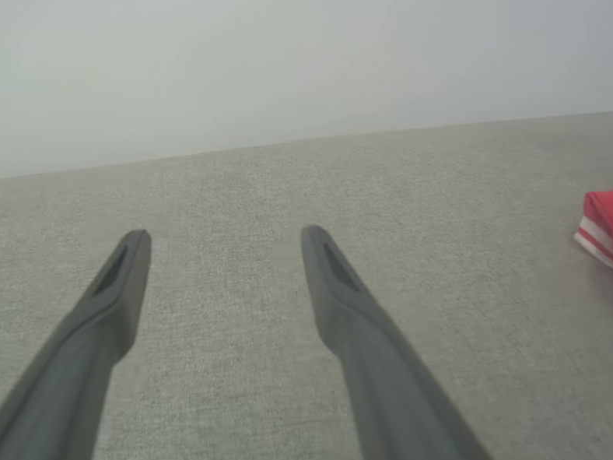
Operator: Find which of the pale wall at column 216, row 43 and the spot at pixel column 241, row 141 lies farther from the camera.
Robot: The farther one is the spot at pixel column 241, row 141.
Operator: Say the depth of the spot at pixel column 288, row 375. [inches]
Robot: Approximately 7.4 in.
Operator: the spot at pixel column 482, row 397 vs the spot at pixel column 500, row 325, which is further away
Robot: I'd go with the spot at pixel column 500, row 325.
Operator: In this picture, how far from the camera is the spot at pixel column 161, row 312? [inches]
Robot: The spot at pixel column 161, row 312 sits about 8.5 in away.
